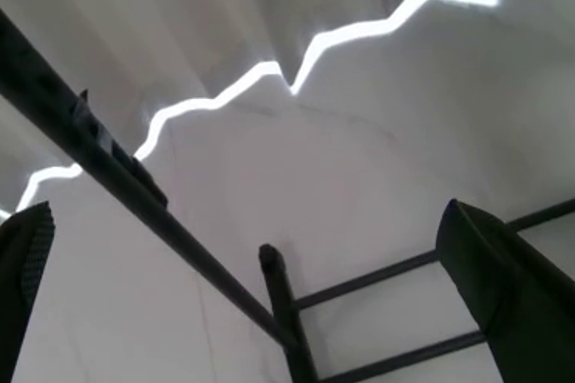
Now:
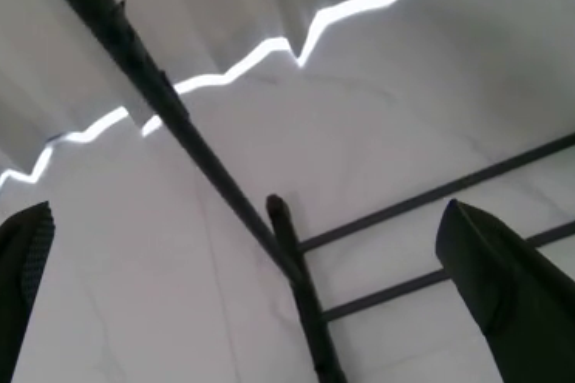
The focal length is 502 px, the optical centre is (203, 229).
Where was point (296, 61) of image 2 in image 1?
[288, 87]
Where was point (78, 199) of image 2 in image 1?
[62, 236]
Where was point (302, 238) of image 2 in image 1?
[297, 295]
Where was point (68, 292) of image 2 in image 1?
[51, 339]
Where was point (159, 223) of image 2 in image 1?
[146, 267]
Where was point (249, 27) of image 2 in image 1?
[240, 50]
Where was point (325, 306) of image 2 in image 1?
[321, 375]
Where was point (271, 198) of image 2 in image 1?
[264, 248]
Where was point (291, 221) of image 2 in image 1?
[286, 275]
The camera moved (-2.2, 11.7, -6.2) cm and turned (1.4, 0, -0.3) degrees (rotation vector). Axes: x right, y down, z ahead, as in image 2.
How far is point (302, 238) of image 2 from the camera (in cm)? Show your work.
Same point in image 1: (297, 295)
Lens distortion: small
With the camera's turn undone = (297, 295) rotated by (-1.4, 0, 0.3) degrees = (297, 308)
Disparity in y = 308 − 238 = 70 px
Pixels from centre = 308 − 229 = 79 px
Depth = (focal length × move down − pixels from centre × move ahead) / disparity = (502 × 11.7 − 79 × (-6.2)) / 70 = (5873.4 − (-489.8)) / 70 = 6363.2 / 70 = 90.9 cm
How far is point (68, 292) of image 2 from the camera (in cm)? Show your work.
Same point in image 1: (51, 339)
Lens distortion: small
With the camera's turn undone = (51, 339) rotated by (-1.4, 0, 0.3) degrees = (50, 351)
Disparity in y = 351 − 292 = 59 px
Pixels from centre = 351 − 229 = 122 px
Depth = (focal length × move down − pixels from centre × move ahead) / disparity = (502 × 11.7 − 122 × (-6.2)) / 59 = (5873.4 − (-756.4)) / 59 = 6629.8 / 59 = 112.4 cm
